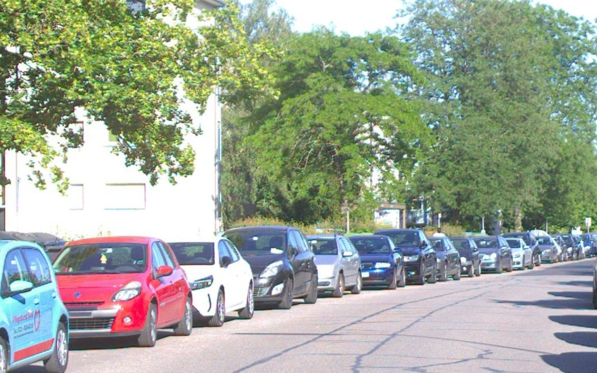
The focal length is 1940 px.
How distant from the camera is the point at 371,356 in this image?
23.2 meters

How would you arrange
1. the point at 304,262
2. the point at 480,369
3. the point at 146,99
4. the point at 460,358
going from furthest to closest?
the point at 146,99 > the point at 304,262 > the point at 460,358 > the point at 480,369

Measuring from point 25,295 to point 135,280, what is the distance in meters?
6.70

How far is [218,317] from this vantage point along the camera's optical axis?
30.3 metres

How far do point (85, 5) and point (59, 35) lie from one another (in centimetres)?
243

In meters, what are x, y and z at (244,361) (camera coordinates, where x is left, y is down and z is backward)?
(0.64, 2.06, -22.80)

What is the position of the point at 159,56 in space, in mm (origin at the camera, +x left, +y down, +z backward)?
(3240, -3017, -45345)

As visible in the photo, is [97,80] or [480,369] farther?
[97,80]

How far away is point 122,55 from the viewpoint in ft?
151

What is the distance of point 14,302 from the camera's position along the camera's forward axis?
61.4 ft

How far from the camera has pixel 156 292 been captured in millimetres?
25432

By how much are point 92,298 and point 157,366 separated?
3212 mm

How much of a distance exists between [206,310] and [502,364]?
7352 mm

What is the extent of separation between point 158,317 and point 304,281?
39.6 feet

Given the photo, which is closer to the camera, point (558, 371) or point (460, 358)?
point (558, 371)

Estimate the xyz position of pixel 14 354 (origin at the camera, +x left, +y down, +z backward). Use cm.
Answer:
(269, 159, -1842)

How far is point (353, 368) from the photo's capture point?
21.3 metres

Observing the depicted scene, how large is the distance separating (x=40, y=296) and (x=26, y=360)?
2.39 ft

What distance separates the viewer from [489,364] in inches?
861

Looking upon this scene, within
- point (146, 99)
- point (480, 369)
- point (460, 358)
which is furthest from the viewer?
point (146, 99)

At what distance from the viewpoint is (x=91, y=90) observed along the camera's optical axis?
149 ft

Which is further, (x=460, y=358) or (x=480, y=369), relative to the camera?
(x=460, y=358)

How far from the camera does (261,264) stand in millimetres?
33414
